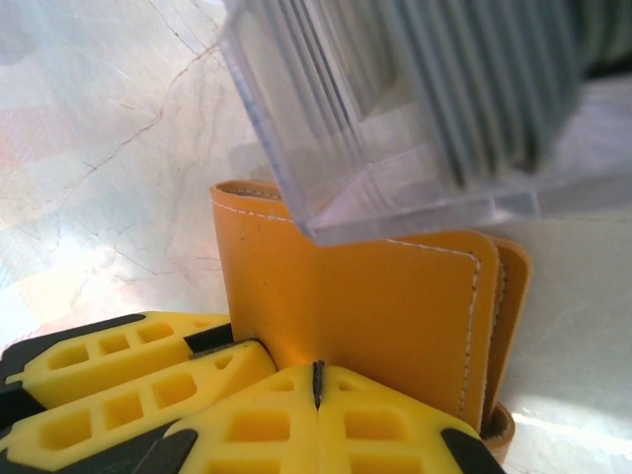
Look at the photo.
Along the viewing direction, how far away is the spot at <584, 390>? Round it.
Around 8 centimetres.
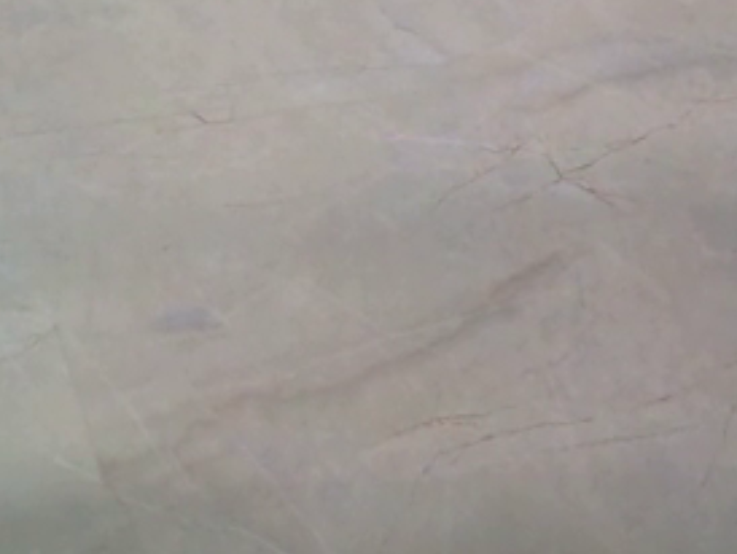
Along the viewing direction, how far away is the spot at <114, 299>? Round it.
Around 22 centimetres.
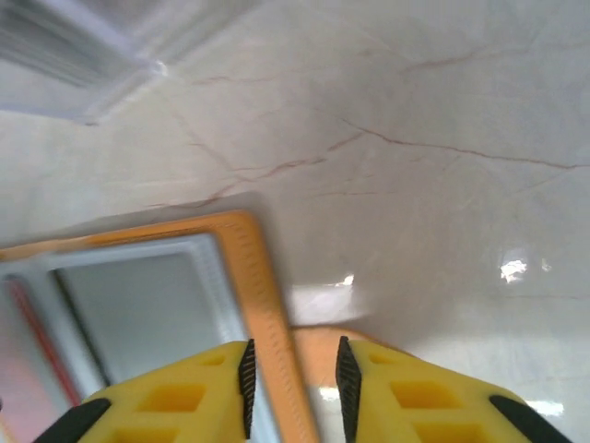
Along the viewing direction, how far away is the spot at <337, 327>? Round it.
Around 11 centimetres.
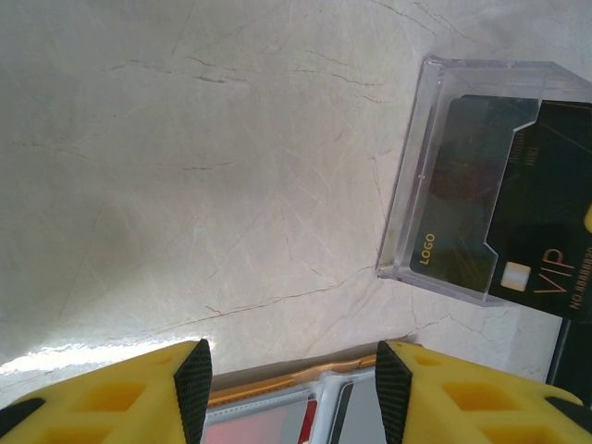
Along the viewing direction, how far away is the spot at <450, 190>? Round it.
Around 17 centimetres.
